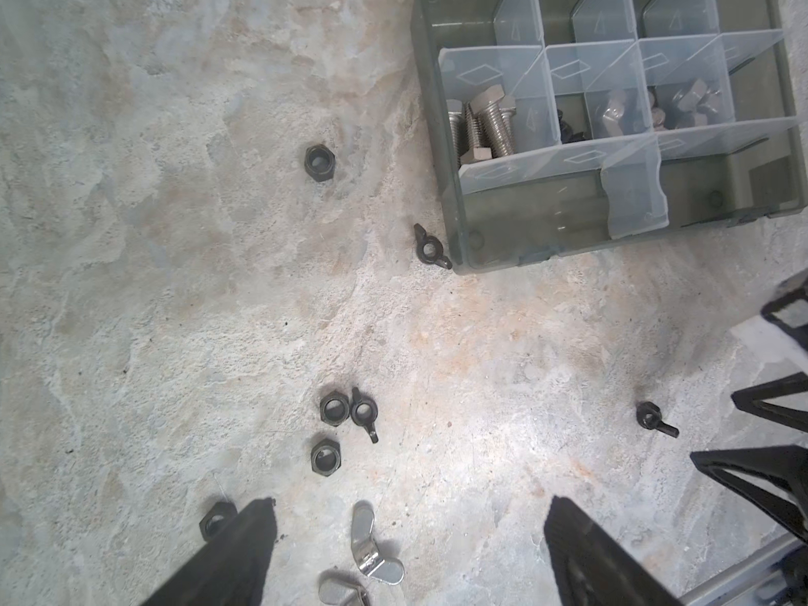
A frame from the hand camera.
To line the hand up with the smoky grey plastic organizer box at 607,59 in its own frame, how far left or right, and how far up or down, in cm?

15.3 cm to the right; 13.5 cm up

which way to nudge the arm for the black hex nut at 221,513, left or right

left

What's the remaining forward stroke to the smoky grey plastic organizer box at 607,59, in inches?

approx. 9.9 in

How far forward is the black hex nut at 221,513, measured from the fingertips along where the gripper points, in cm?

approx. 9.6 cm

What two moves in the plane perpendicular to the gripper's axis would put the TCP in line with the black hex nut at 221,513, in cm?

13.0 cm to the left; 13.2 cm down

